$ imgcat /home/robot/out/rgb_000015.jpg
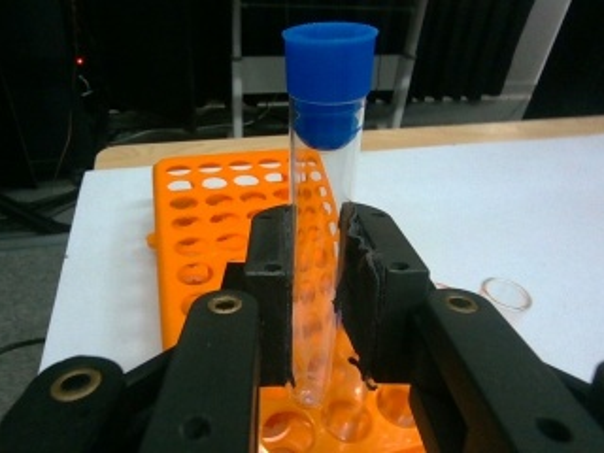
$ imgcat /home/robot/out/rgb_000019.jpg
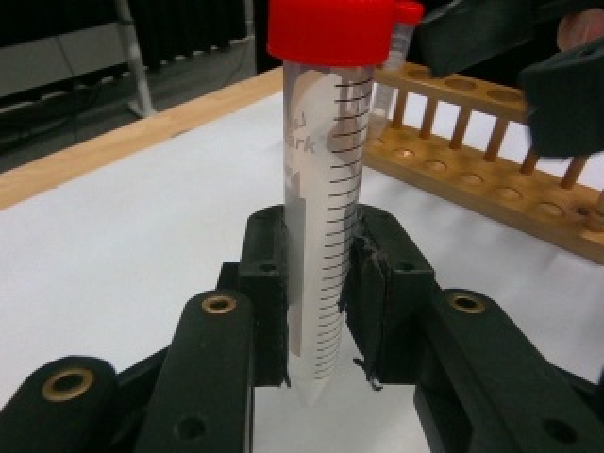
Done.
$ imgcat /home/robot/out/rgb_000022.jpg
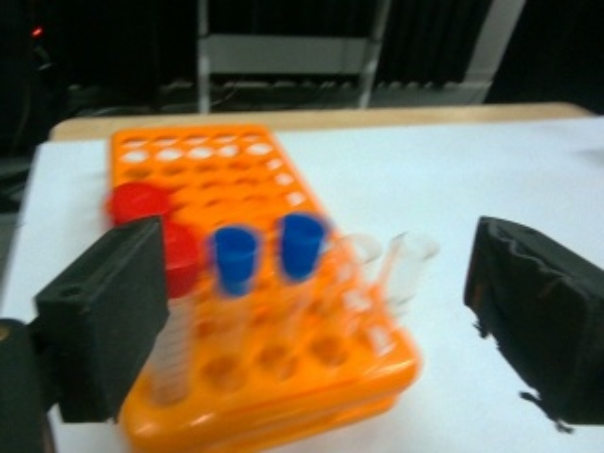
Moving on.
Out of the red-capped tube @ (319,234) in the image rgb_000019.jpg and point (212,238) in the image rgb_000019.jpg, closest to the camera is the red-capped tube @ (319,234) in the image rgb_000019.jpg.
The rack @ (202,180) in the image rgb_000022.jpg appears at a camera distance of 27.1 cm.
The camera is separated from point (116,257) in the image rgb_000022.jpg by 7.4 cm.
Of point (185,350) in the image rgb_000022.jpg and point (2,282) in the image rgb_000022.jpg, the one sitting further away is point (2,282) in the image rgb_000022.jpg.
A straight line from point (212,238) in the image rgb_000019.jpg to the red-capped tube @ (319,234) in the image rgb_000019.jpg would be 22.6 cm long.
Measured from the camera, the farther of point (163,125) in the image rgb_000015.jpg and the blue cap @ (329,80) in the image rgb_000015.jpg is point (163,125) in the image rgb_000015.jpg.
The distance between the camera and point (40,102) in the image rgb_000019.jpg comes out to 185.9 cm.
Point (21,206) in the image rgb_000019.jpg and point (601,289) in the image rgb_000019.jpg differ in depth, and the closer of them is point (601,289) in the image rgb_000019.jpg.
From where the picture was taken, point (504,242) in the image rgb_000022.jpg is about 8.6 cm away.
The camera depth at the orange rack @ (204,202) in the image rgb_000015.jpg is 26.2 cm.
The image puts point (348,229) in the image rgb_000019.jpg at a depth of 8.3 cm.
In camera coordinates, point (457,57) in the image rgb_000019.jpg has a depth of 16.8 cm.
